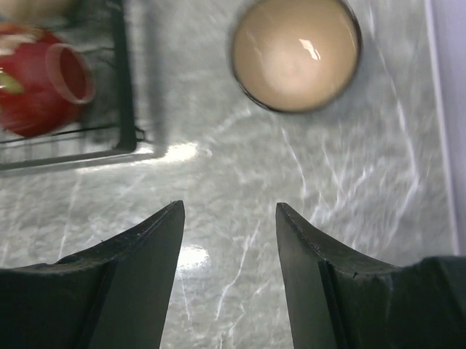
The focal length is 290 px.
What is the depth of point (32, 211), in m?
0.371
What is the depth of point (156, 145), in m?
0.351
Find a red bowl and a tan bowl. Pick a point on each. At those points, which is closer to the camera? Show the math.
Red bowl: pixel (47, 83), depth ≈ 26.1 cm
Tan bowl: pixel (296, 47), depth ≈ 32.6 cm
Depths: 26.1 < 32.6
Answer: red bowl
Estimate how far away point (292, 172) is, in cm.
33.2
